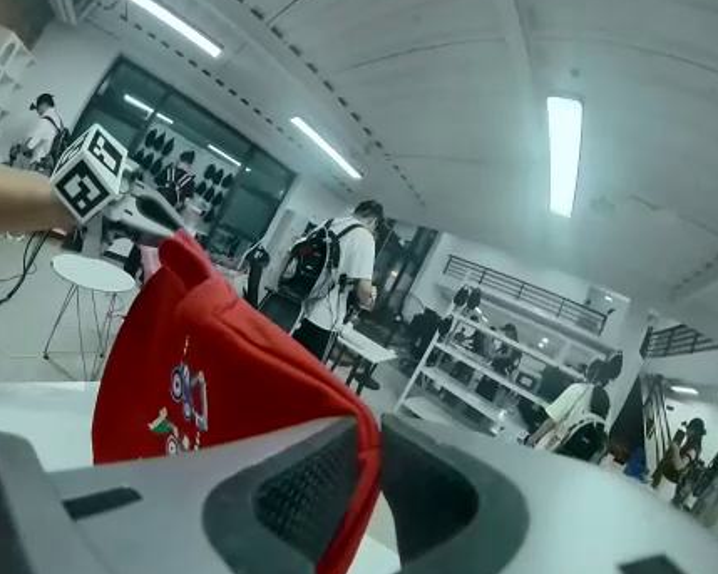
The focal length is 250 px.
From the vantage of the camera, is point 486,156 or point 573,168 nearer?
point 573,168

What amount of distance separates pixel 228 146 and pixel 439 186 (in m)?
3.44

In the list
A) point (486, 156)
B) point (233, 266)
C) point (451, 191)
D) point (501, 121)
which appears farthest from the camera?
point (233, 266)

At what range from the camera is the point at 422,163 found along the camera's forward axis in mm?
2834

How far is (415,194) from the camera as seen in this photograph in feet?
12.43

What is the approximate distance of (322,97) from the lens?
224.4cm

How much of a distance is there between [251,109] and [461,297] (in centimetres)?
419.0

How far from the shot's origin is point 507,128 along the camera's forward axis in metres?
1.62

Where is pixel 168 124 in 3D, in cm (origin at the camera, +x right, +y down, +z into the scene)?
(-286.5, -243.7, 290.6)

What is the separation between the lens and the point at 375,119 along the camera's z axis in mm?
2443

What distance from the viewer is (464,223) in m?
3.79

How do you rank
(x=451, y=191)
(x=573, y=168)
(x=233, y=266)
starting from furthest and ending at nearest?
(x=233, y=266) → (x=451, y=191) → (x=573, y=168)

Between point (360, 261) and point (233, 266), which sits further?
point (233, 266)

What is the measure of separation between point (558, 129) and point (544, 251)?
8.466 ft

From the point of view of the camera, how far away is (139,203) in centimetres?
27.9

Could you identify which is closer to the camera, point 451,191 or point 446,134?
point 446,134

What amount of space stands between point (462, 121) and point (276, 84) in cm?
219.3

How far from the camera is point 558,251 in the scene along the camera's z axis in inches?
112.06

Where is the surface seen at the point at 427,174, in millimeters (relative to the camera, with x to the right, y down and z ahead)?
(873, -1451, 3031)

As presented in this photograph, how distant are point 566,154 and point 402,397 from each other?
2923mm

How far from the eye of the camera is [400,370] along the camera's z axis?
13.780 feet

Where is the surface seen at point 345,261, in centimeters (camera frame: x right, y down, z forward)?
(-8.2, -15.3, 152.2)

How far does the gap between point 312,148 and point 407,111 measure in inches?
91.46
